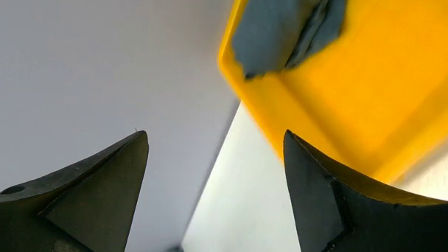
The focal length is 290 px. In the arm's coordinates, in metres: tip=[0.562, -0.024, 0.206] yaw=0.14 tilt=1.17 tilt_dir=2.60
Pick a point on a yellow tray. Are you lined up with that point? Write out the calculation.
Yellow tray: pixel (370, 100)
Spot straight below the gripper: (417, 97)
Error right in the picture ≈ -0.040 m
Error up in the picture ≈ -0.012 m
Picture right, in the arm's axes = (cos(yaw), sin(yaw)) = (cos(0.14), sin(0.14)) = (0.990, 0.140)
Picture up, in the arm's axes = (-sin(yaw), cos(yaw)) = (-0.140, 0.990)
Move = error right × picture right + error up × picture up = -0.040 × (0.990, 0.140) + (-0.012) × (-0.140, 0.990) = (-0.038, -0.017) m
Goal = tip + move = (0.562, -0.024) + (-0.038, -0.017) = (0.524, -0.041) m
Length of the move = √((-0.038)² + (-0.017)²) = 0.042 m
Lined up (within 0.02 m)? 0.042 ≥ 0.02, so no
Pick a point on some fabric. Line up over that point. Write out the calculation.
Fabric: pixel (295, 9)
Spot straight below the gripper: (417, 97)
Error right in the picture ≈ -0.100 m
Error up in the picture ≈ 0.071 m
Picture right, in the arm's axes = (cos(yaw), sin(yaw)) = (cos(0.14), sin(0.14)) = (0.990, 0.140)
Picture up, in the arm's axes = (-sin(yaw), cos(yaw)) = (-0.140, 0.990)
Move = error right × picture right + error up × picture up = -0.100 × (0.990, 0.140) + 0.071 × (-0.140, 0.990) = (-0.109, 0.056) m
Goal = tip + move = (0.562, -0.024) + (-0.109, 0.056) = (0.453, 0.032) m
Length of the move = √((-0.109)² + 0.056²) = 0.123 m
Lined up to begin with (within 0.02 m)? 0.123 ≥ 0.02, so no
